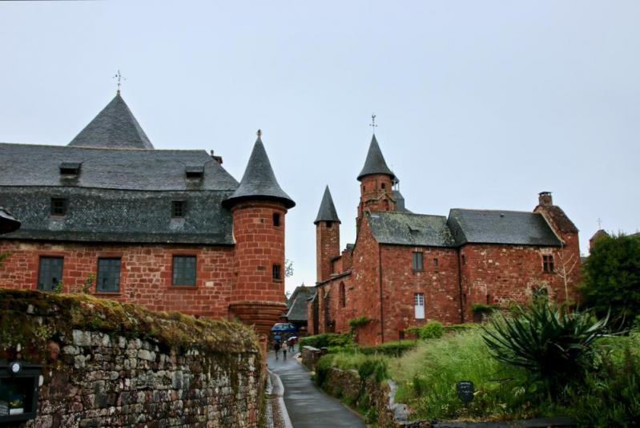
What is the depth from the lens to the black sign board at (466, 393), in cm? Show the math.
Edge pixels: (465, 380), (465, 403)
Actual size parallel to the image plane ≈ 36.3 cm
Apparent size = 403 - 380 = 23 px
Focal length ≈ 660 px
Depth = focal length * actual size / apparent size = 660 * 36.3 / 23 = 1041.7 cm
